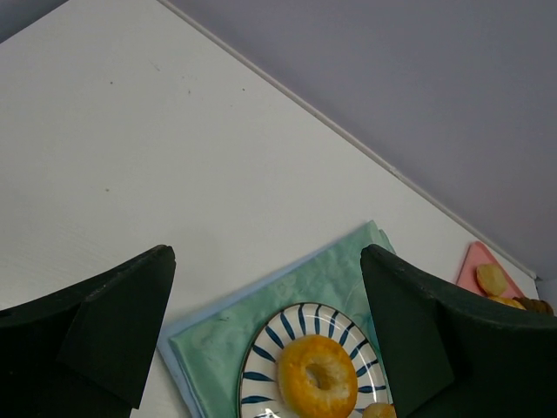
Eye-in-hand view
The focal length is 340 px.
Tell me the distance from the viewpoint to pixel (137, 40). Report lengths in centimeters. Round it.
48 centimeters.
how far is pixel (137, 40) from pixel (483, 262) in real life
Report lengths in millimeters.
775 millimeters.
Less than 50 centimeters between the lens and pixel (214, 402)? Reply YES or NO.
YES.
